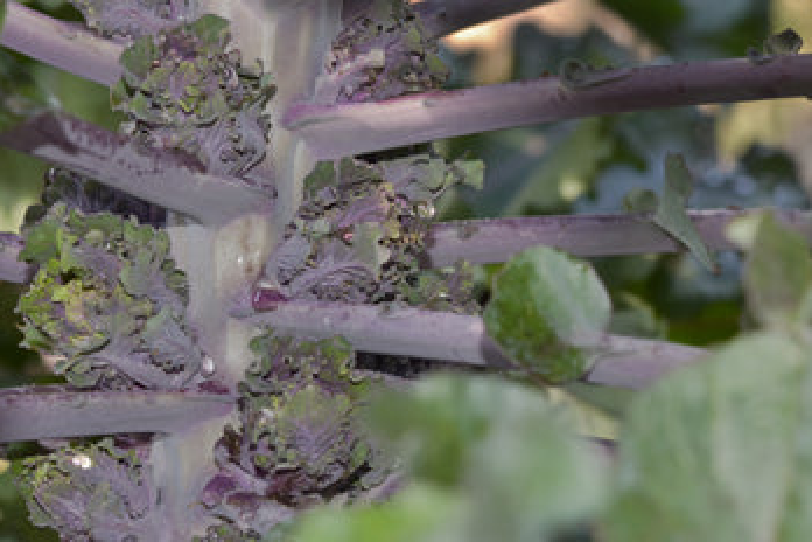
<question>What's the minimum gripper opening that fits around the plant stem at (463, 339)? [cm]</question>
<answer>1.1cm</answer>
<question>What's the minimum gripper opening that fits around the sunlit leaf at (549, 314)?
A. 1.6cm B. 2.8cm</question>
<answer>B.</answer>
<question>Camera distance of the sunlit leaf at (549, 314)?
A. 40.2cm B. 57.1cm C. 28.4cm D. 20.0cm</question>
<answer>A.</answer>
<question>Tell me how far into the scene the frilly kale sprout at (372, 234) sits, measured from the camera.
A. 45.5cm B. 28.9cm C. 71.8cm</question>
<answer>A.</answer>
